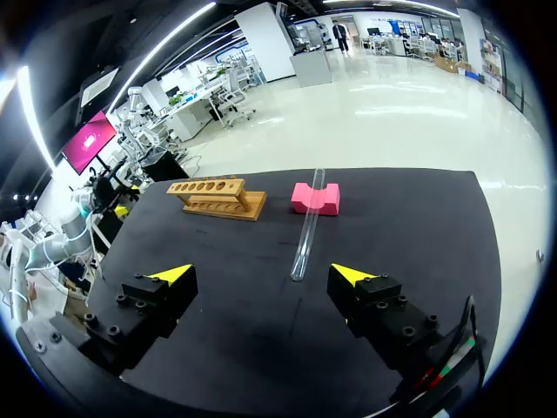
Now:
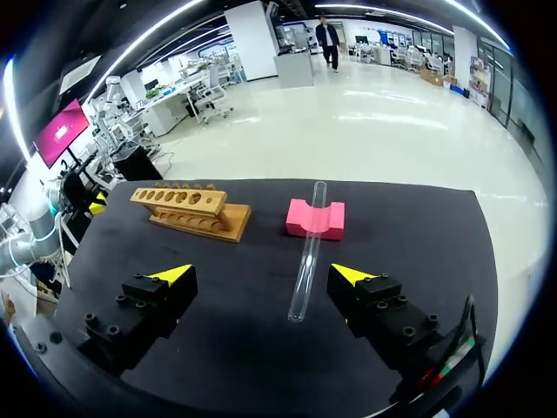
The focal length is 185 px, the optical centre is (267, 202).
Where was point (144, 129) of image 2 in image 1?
[170, 135]
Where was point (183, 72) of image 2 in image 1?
[202, 78]
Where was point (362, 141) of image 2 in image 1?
[381, 135]
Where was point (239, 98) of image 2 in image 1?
[261, 100]
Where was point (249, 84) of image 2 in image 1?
[269, 85]
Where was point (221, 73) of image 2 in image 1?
[240, 76]
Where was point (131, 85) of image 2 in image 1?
[153, 94]
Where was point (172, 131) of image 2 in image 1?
[198, 136]
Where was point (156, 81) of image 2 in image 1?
[177, 88]
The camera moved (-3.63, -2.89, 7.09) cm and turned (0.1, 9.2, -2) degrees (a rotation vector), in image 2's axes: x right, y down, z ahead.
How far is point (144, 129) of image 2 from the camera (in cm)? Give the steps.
Same point in image 1: (170, 135)
Lens distortion: too large to triangulate
Estimated depth ≈ 324.1 cm
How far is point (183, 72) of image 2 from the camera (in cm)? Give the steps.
Same point in image 1: (202, 78)
Lens distortion: too large to triangulate
Estimated depth ≈ 339.6 cm
